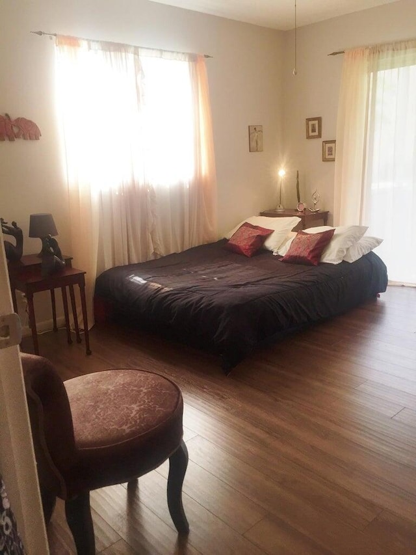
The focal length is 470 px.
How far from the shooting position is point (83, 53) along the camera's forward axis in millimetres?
3703

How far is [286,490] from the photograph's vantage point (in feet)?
6.42

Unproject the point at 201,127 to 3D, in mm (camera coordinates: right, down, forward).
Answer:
(-61, -1484, 4633)

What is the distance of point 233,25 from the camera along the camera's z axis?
191 inches

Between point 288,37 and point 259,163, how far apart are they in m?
1.45

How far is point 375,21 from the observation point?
4508 mm

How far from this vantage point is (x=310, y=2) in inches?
171

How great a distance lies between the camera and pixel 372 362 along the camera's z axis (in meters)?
3.11

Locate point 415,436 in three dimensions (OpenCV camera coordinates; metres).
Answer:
(1.02, 0.78, 2.28)

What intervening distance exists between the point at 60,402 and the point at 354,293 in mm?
3111

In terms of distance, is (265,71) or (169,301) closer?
(169,301)

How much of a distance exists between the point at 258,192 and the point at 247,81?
1212mm

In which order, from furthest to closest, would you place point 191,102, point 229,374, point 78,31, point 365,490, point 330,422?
point 191,102 → point 78,31 → point 229,374 → point 330,422 → point 365,490

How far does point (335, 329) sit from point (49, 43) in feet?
10.3

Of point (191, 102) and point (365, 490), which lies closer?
point (365, 490)

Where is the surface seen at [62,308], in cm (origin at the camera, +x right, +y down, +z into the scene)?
(-126, 26, 403)

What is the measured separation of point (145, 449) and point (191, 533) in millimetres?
476

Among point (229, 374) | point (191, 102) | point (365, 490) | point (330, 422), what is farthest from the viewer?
point (191, 102)

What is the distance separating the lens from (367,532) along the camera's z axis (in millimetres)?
1725

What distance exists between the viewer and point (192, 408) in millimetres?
2645

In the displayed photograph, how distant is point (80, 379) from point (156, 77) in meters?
3.21

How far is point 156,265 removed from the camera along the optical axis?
13.6ft

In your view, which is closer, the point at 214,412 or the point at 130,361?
the point at 214,412
